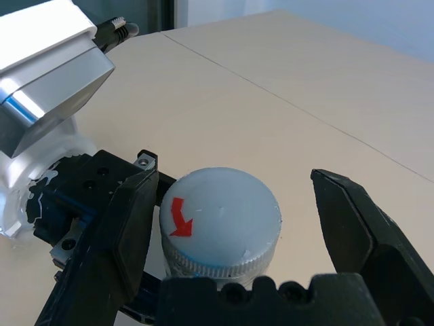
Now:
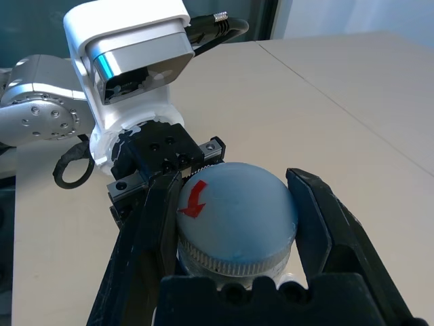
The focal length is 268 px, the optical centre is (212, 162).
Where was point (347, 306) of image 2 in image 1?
on the gripper
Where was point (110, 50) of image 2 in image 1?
moved
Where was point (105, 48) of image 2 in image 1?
moved
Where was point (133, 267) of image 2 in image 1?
on the gripper
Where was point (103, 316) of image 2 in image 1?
on the gripper
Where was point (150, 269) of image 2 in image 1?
on the gripper
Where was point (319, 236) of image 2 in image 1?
on the gripper
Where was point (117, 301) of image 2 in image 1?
on the gripper
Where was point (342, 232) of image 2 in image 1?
on the gripper
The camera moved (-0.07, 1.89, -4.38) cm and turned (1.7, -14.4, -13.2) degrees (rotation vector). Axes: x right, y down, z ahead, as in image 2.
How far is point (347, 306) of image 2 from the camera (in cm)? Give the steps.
In image 1: it moves with the camera, so can't triangulate
Estimated depth: about 5.8 cm
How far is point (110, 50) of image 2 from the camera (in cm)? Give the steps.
In image 1: it moved, so can't triangulate
Estimated depth: about 11.8 cm
